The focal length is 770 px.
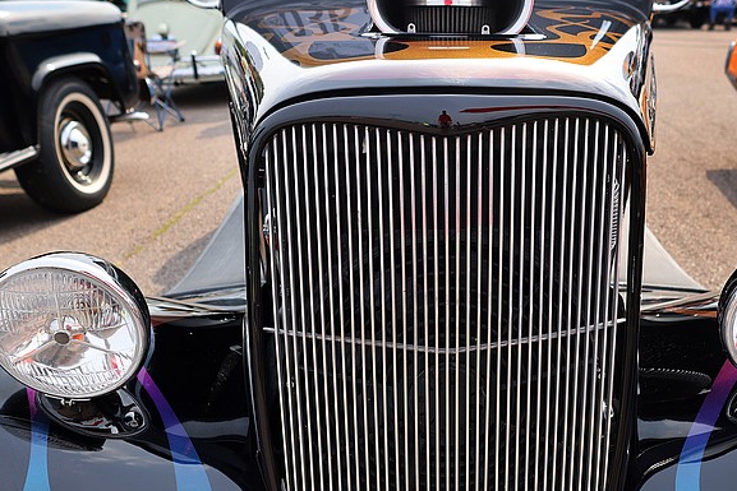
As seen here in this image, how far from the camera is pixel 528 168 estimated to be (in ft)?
4.54

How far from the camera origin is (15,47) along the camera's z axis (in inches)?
202

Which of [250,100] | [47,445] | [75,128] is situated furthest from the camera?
[75,128]

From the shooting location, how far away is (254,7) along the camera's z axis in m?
3.29

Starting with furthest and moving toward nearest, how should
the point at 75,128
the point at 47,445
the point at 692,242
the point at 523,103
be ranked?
the point at 75,128, the point at 692,242, the point at 47,445, the point at 523,103

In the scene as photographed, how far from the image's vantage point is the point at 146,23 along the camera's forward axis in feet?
35.0

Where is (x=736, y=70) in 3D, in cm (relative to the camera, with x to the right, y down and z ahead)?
(295, -139, 615)

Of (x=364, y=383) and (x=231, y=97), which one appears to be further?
(x=231, y=97)

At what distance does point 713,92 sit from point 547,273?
33.5ft

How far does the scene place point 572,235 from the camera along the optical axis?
56.1 inches

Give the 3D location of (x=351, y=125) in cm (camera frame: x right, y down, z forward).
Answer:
(-3, -21, 140)

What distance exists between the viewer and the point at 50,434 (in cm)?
166

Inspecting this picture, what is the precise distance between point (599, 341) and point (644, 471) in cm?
34

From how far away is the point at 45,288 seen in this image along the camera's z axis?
1.60 metres

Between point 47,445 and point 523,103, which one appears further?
point 47,445

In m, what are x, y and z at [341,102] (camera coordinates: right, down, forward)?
(-0.04, -0.25, 1.42)

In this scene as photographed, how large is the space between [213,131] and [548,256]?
777 cm

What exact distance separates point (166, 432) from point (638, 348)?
1.08 meters

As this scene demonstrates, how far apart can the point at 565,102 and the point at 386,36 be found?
745 millimetres

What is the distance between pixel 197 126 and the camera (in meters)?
9.20

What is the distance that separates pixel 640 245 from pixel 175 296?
1528 mm

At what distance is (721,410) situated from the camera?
1.64 meters
